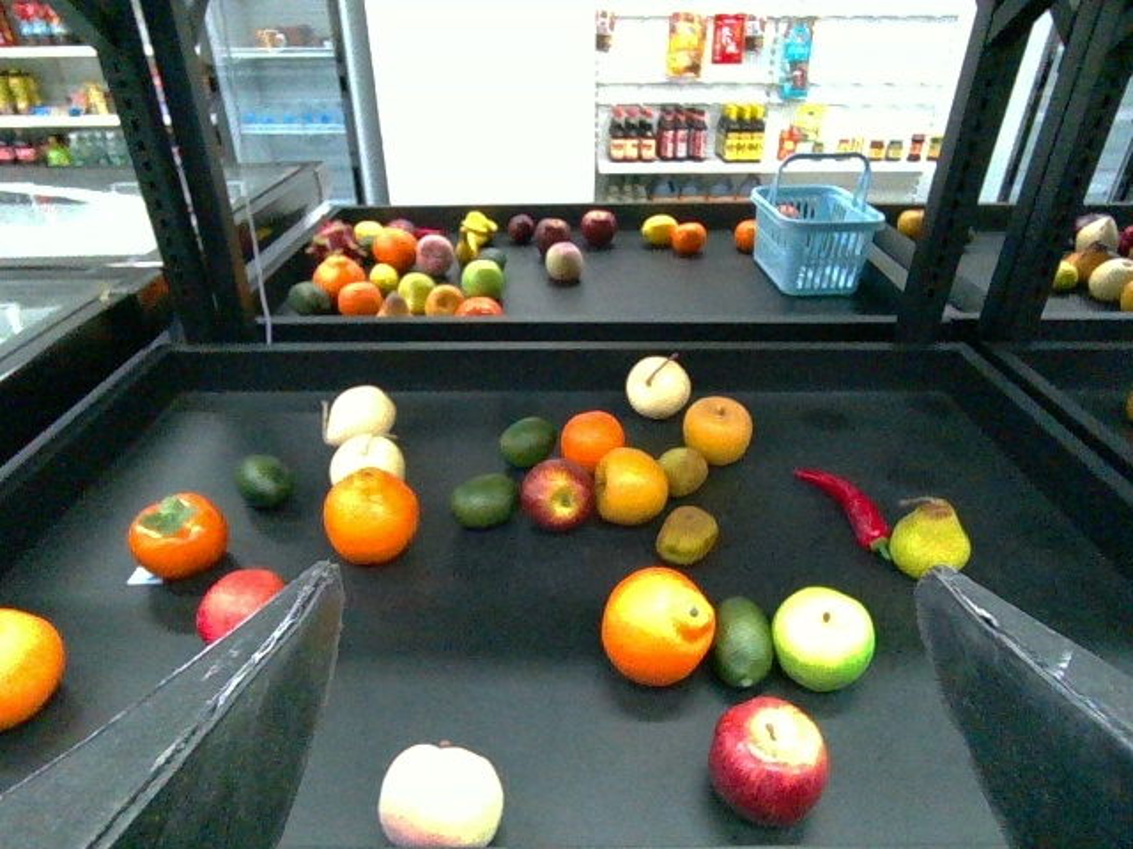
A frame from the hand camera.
### Would you mind estimating how wide the green apple at (x=824, y=639) is?
Approx. 8.0cm.

### What's the overall length of the green avocado?
Approx. 7.9cm.

### How far does the camera sit from the pear?
Approx. 66.6cm.

### Would the green avocado go between two walls 6.7cm apart?
Yes.

### Which is closer to the camera if you compare the red apple at (x=767, y=759) and the lemon?
The red apple.

